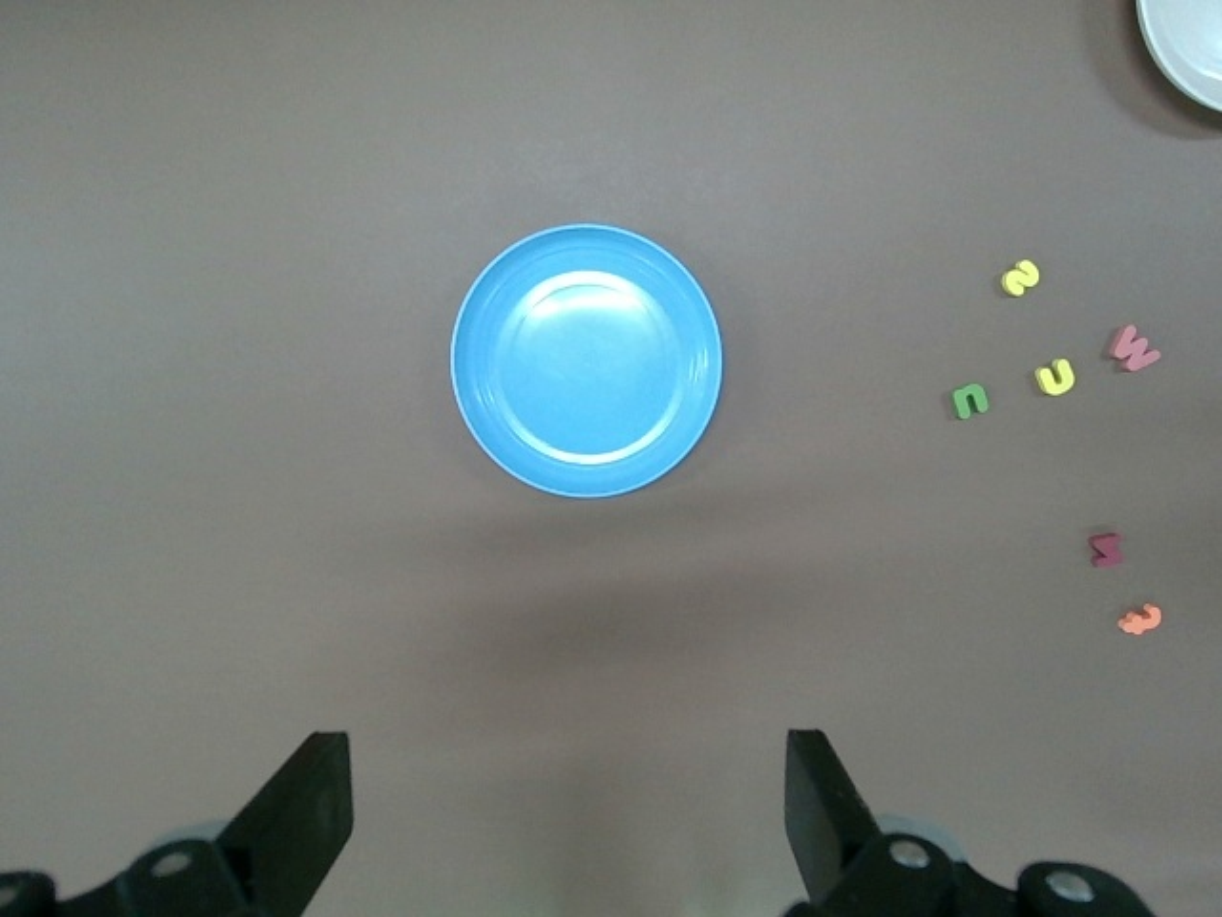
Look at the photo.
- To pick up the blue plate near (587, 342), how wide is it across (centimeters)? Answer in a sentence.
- Measured across, the blue plate near (587, 342) comes to 19.7 centimeters.
